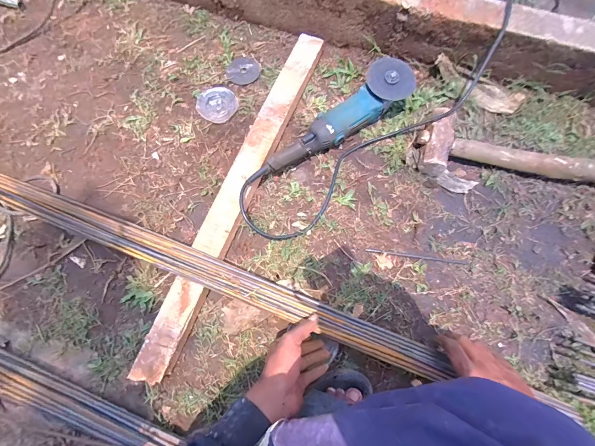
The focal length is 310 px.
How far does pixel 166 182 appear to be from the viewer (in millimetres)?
638

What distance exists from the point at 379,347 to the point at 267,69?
0.629 m

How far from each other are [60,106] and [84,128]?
0.271 ft

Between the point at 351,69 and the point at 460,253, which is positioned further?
the point at 351,69

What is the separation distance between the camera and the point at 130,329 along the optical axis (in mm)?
557

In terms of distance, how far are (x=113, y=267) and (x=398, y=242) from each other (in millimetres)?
549

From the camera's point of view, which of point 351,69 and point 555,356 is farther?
point 351,69

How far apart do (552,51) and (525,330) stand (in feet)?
1.747

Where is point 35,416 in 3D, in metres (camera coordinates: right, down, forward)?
(-0.429, 0.317, 0.501)

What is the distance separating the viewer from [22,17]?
0.754 m

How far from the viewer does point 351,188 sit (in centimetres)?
62.3

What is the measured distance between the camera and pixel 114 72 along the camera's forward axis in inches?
27.92

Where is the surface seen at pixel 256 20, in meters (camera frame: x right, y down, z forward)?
(-0.098, -0.483, 0.728)

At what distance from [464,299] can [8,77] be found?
1.096 meters

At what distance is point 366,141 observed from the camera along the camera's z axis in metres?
0.655

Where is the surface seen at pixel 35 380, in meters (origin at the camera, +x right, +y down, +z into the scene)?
(-0.443, 0.266, 0.517)

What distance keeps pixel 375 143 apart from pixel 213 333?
499mm

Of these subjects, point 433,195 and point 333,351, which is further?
point 433,195

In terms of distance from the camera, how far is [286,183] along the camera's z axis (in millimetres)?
627

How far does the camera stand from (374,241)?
0.595 metres

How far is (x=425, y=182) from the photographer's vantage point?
0.624 metres
